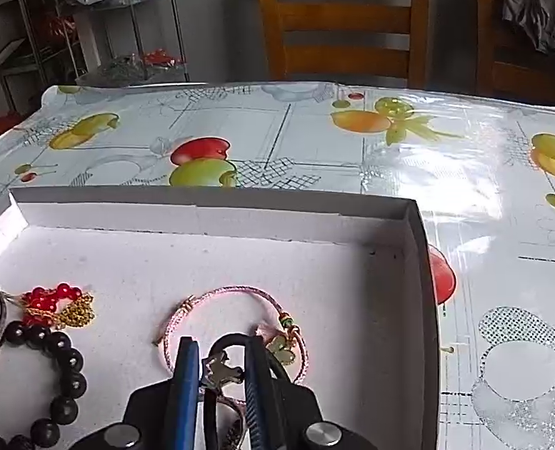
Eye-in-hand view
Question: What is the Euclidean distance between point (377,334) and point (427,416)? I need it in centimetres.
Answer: Close to 7 centimetres.

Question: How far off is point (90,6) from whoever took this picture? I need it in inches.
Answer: I'd estimate 39 inches.

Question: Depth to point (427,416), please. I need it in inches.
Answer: I'd say 6 inches.

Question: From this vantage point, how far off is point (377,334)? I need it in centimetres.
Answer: That's 21 centimetres.

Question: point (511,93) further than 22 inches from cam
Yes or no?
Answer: Yes.

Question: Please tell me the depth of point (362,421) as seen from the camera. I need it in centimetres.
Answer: 18 centimetres.

